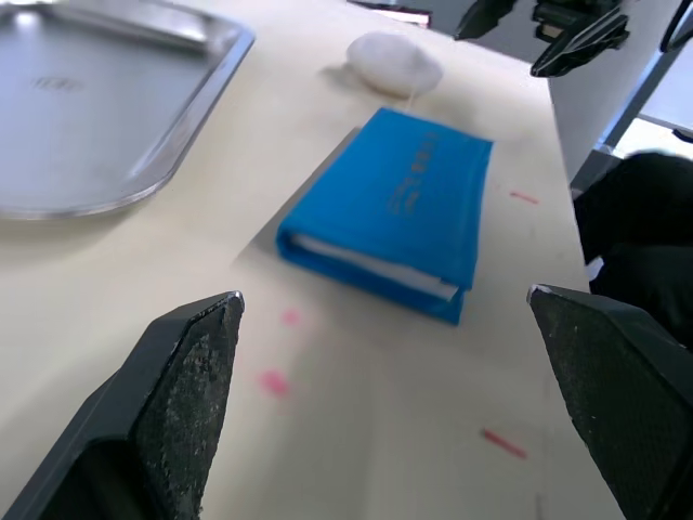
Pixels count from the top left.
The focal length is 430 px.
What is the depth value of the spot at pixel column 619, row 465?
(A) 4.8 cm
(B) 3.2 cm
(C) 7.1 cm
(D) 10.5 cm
(C)
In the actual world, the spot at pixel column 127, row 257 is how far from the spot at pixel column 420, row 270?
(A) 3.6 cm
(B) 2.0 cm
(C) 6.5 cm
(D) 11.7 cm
(D)
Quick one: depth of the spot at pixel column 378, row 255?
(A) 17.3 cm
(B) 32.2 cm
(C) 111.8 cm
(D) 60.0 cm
(A)
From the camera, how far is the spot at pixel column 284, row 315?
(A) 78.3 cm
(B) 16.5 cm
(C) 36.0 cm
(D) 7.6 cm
(B)
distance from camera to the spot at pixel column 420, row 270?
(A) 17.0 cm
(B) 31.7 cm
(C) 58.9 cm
(A)
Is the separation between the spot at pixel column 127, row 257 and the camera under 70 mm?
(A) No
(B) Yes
(A)
